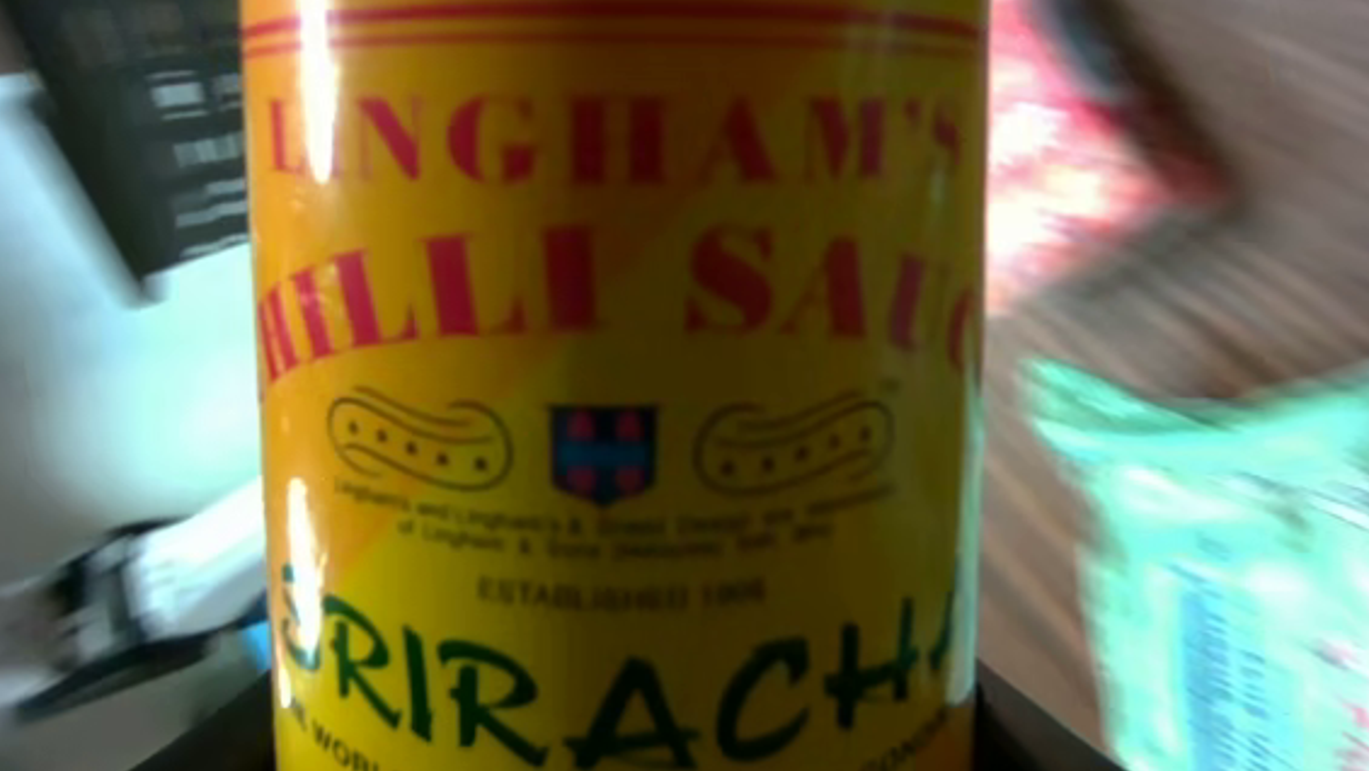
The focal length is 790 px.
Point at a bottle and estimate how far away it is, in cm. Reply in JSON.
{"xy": [614, 141], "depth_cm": 5.2}
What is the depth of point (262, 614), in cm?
45.3
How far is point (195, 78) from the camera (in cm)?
38.8
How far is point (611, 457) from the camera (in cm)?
5.4
